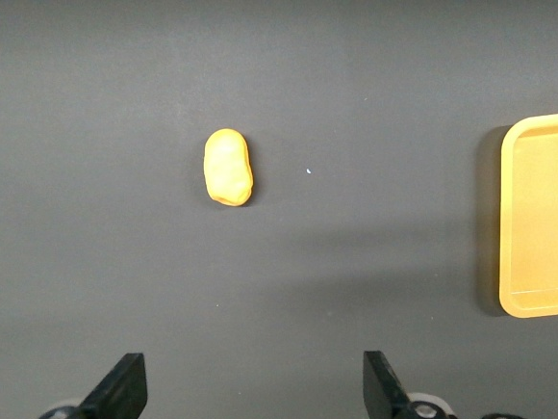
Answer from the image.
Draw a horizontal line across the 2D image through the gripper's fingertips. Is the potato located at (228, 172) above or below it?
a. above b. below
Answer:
a
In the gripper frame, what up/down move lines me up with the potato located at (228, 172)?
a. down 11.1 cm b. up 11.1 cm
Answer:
b
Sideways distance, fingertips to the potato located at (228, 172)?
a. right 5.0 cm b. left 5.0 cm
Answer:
b
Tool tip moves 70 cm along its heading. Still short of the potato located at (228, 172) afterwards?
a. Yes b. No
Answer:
b
